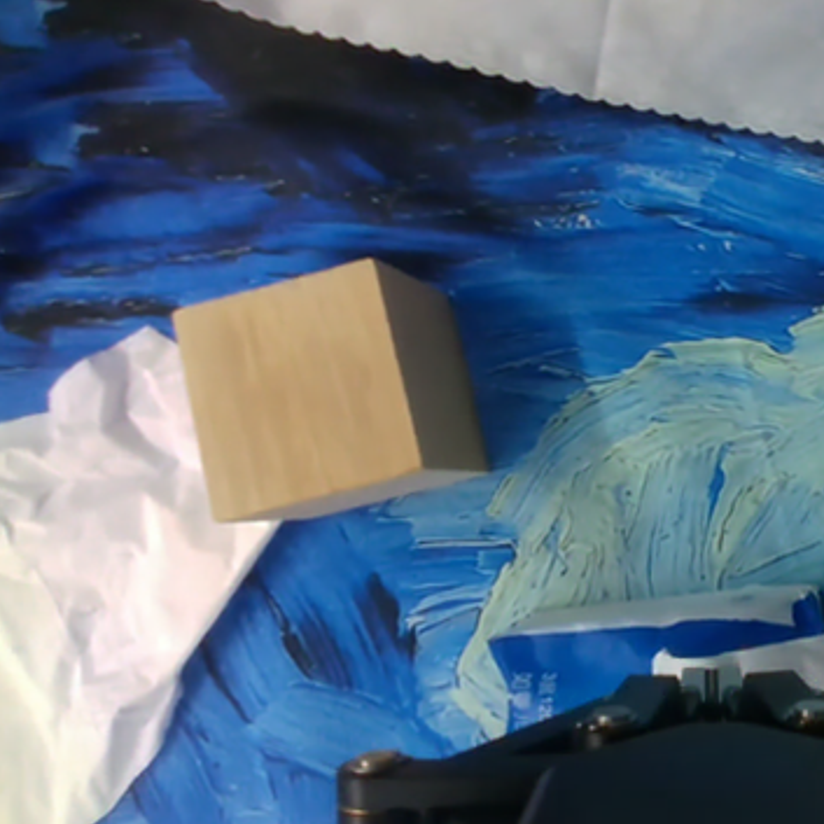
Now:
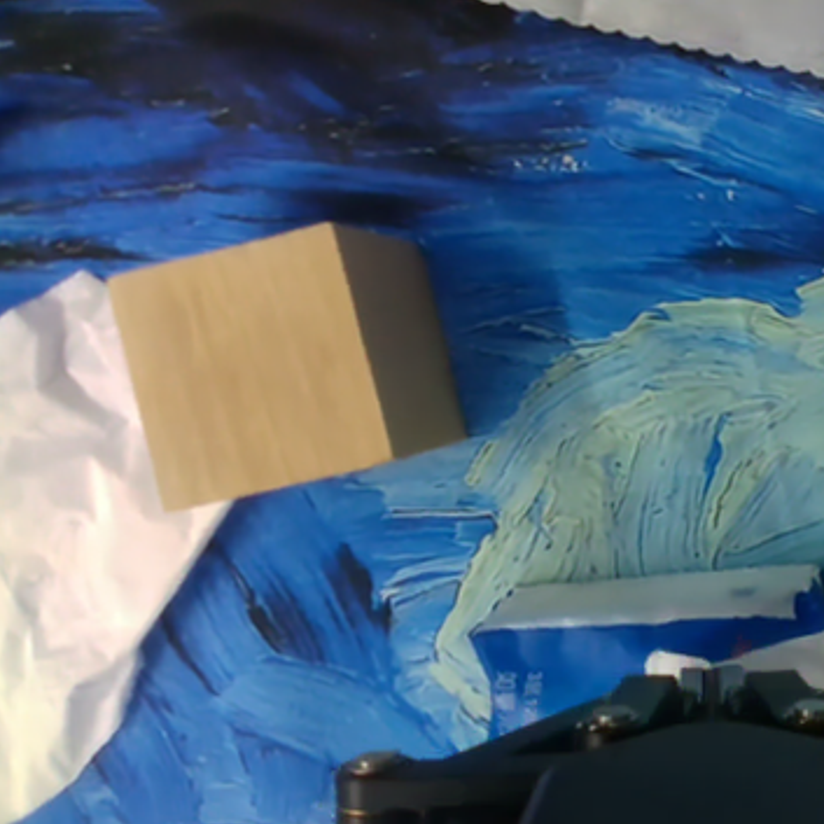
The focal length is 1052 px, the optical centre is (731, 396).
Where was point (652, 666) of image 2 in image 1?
[657, 667]
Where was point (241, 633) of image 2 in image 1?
[275, 660]
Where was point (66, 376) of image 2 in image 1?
[127, 421]
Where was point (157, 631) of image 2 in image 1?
[198, 660]
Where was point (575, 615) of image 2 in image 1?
[587, 621]
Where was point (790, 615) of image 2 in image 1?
[788, 622]
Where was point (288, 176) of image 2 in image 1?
[334, 236]
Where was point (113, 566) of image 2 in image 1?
[160, 594]
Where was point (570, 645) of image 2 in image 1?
[583, 648]
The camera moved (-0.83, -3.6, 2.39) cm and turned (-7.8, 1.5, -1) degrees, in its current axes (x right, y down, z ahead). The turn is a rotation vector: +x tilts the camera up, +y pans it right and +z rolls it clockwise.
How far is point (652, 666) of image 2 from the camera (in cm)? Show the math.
In image 1: (657, 667)
Lens distortion: small
Corrected for the turn = (657, 667) rotated by (7.8, -1.5, 1) degrees = (628, 517)
Parallax in y = 517 - 666 = -149 px
Pixels from centre = 517 - 396 = 121 px
Depth = (focal length * move down - pixels from centre * move ahead) / parallax = (1052 * (-3.6) - 121 * 2.39) / (-149) = (-3787.2 - 289.19) / (-149) = -4076.39 / (-149) = 27.4 cm
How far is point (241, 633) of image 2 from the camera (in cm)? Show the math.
In image 1: (275, 660)
Lens distortion: small
Corrected for the turn = (275, 660) rotated by (7.8, -1.5, 1) degrees = (250, 506)
Parallax in y = 506 - 633 = -127 px
Pixels from centre = 506 - 396 = 110 px
Depth = (focal length * move down - pixels from centre * move ahead) / parallax = (1052 * (-3.6) - 110 * 2.39) / (-127) = (-3787.2 - 262.9) / (-127) = -4050.1 / (-127) = 31.9 cm
